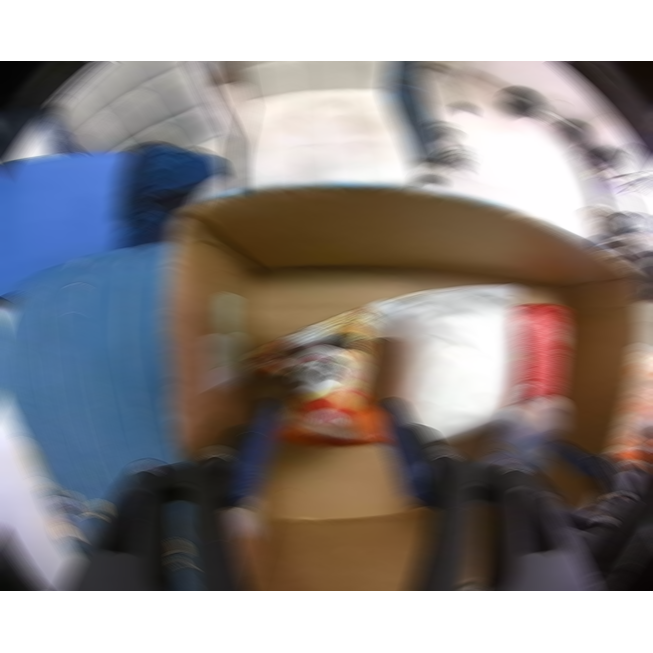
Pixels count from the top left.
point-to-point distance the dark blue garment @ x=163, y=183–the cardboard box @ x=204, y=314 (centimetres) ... 53.1
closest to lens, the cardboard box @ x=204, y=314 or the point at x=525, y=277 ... cardboard box @ x=204, y=314
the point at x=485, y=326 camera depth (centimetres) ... 14.0
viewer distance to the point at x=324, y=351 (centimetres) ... 11.6
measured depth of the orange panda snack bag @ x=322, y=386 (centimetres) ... 11.2
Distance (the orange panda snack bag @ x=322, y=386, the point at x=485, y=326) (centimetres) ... 11.0
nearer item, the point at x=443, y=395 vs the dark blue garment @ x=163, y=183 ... point at x=443, y=395
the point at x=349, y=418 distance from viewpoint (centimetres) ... 11.9
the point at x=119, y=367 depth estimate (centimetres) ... 18.2
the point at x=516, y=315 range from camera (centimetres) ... 14.6
